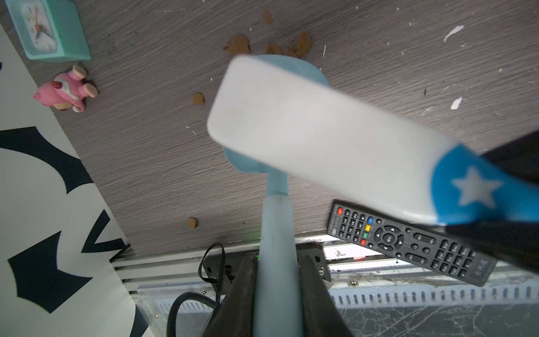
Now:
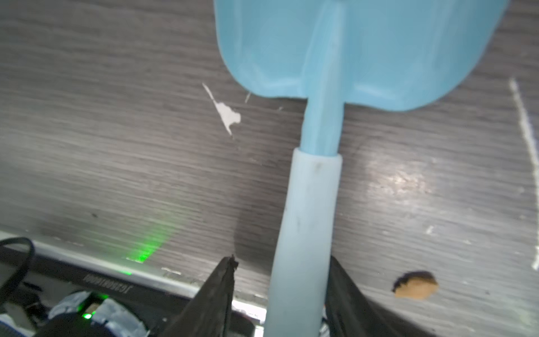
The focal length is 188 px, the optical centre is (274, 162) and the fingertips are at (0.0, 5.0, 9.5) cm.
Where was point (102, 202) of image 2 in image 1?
[246, 216]
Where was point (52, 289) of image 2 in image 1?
[234, 264]
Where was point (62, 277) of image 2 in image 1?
[237, 256]
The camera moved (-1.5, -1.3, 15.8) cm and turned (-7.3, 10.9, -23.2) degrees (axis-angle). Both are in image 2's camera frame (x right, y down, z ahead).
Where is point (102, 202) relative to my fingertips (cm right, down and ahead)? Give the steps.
In image 1: (246, 216)
Lens distortion: small
With the camera's turn undone = (246, 216) rotated by (7.3, -10.9, 23.2) degrees = (195, 171)
Shift in x = 195 − 102 = 93 px
Pixels from centre = 195 − 274 = -79 px
Depth = (focal length × move right − pixels from centre × move ahead) ÷ shift = (188 × (-1.5) − (-79) × 15.8) ÷ 93 = (-282 − (-1248.2)) ÷ 93 = 966.2 ÷ 93 = 10.4 cm
Right of the camera = (x − centre x) × depth ÷ focal length = (102 − 274) × 10.4 ÷ 188 = -9.5 cm
Down from the camera = (y − centre y) × depth ÷ focal length = (202 − 162) × 10.4 ÷ 188 = 2.2 cm
Offset = (right, down, depth) − fingertips = (-9.5, 2.2, 10.4) − (0.0, 5.0, 9.5) = (-9.5, -2.8, 0.9) cm
Between the fingers? no
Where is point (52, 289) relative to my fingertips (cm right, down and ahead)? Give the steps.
In image 1: (234, 264)
Lens distortion: small
With the camera's turn undone = (234, 264) rotated by (7.3, -10.9, 23.2) degrees = (165, 211)
Shift in x = 165 − 52 = 113 px
Pixels from centre = 165 − 274 = -109 px
Depth = (focal length × move right − pixels from centre × move ahead) ÷ shift = (188 × (-1.5) − (-109) × 15.8) ÷ 113 = (-282 − (-1722.2)) ÷ 113 = 1440.2 ÷ 113 = 12.7 cm
Right of the camera ≈ -15.0 cm
Down from the camera ≈ 8.0 cm
Offset = (right, down, depth) − fingertips = (-15.0, 8.0, 12.7) − (0.0, 5.0, 9.5) = (-15.0, 3.0, 3.2) cm
Between the fingers? no
